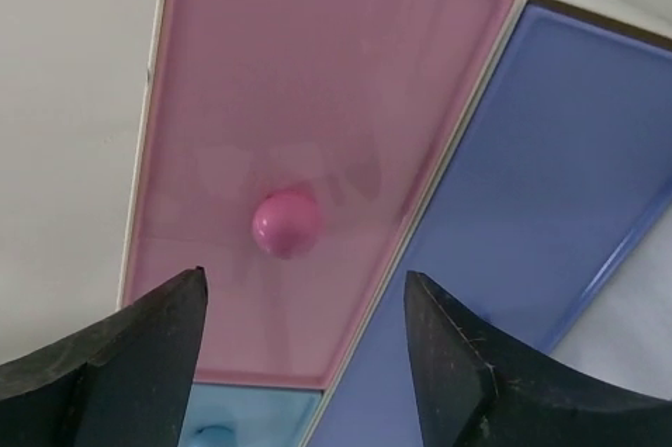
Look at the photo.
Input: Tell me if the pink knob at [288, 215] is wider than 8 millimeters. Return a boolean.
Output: True
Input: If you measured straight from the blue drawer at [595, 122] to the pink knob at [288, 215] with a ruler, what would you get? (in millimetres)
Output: 89
